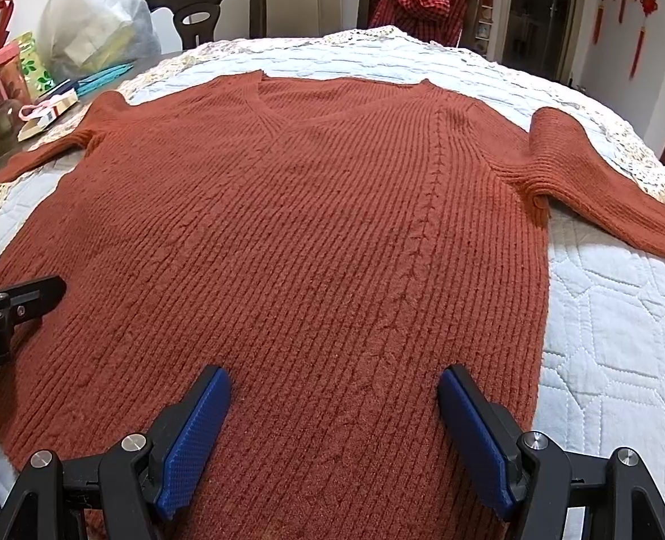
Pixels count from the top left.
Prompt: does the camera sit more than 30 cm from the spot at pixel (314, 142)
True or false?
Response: False

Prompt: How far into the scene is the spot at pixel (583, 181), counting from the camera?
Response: 17.1 cm.

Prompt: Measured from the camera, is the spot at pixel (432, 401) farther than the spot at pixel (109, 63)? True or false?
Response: False

